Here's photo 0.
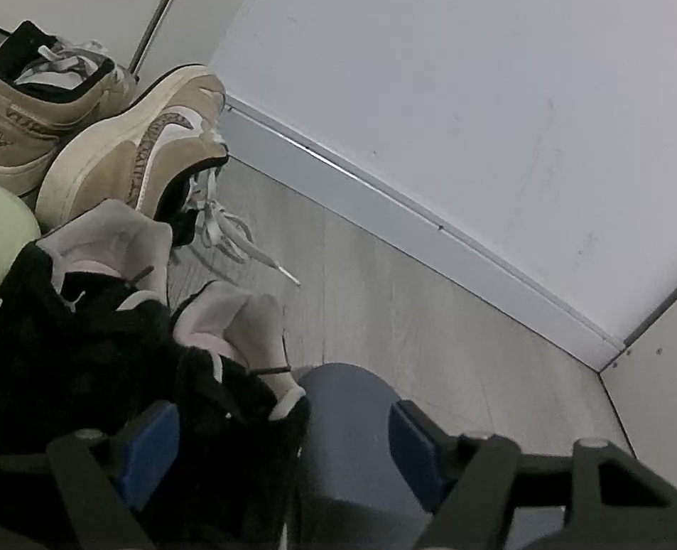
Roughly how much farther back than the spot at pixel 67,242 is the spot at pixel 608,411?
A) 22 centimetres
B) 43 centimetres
B) 43 centimetres
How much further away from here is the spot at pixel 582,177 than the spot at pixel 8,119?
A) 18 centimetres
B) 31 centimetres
B) 31 centimetres
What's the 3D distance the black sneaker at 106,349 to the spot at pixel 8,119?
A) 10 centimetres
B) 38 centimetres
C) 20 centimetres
C) 20 centimetres
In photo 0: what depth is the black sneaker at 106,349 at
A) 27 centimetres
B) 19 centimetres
B) 19 centimetres
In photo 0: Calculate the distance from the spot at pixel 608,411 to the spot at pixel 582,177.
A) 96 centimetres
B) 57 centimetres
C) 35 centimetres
C) 35 centimetres
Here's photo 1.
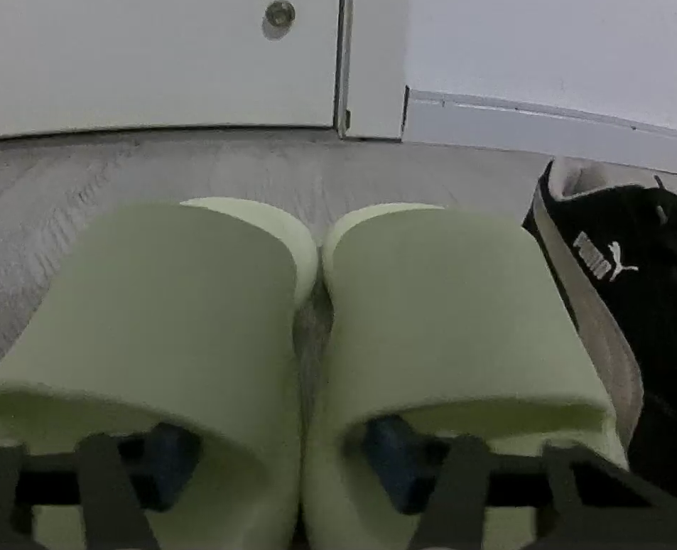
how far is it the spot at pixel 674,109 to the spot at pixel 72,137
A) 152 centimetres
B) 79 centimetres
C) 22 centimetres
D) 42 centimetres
B) 79 centimetres
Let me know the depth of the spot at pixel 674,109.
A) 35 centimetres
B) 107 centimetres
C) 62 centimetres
C) 62 centimetres
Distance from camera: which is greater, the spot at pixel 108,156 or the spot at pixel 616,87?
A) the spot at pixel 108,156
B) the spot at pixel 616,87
B) the spot at pixel 616,87
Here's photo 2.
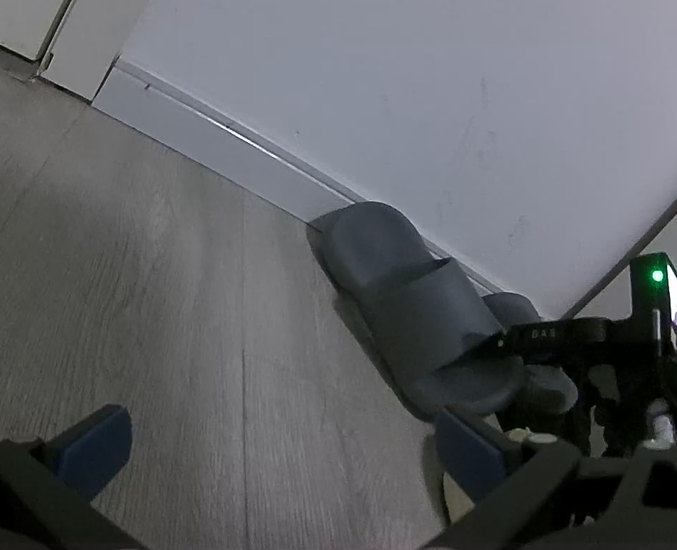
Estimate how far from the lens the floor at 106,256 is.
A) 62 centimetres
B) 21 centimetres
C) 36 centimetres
C) 36 centimetres
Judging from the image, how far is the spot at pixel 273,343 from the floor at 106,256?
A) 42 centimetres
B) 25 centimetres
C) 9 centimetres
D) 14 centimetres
D) 14 centimetres
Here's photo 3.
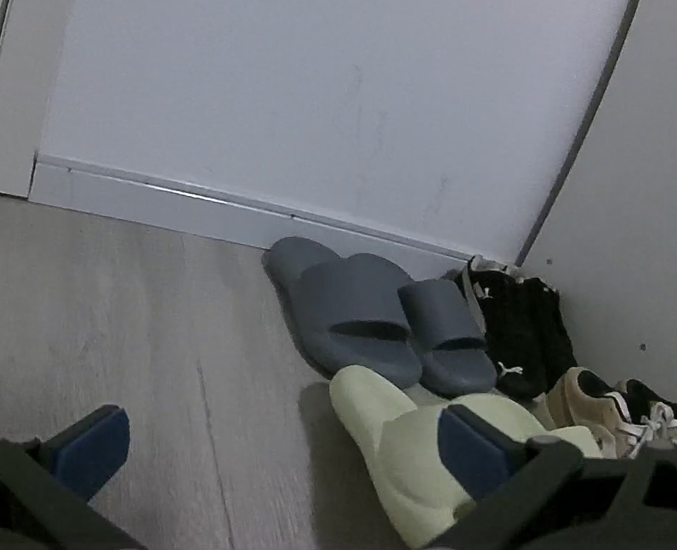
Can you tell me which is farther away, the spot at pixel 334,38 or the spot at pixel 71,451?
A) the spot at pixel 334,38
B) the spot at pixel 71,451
A) the spot at pixel 334,38
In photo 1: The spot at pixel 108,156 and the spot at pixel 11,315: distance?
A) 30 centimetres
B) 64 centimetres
A) 30 centimetres
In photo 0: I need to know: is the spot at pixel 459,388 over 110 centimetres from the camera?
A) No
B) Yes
A) No
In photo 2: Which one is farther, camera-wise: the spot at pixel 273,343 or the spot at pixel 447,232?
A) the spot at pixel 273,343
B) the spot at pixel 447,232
B) the spot at pixel 447,232
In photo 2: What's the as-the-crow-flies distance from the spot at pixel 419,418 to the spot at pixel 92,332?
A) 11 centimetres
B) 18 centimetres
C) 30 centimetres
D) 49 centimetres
C) 30 centimetres
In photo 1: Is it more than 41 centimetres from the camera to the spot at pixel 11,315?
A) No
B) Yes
A) No
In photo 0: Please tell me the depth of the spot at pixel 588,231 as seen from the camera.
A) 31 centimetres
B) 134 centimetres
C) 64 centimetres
C) 64 centimetres
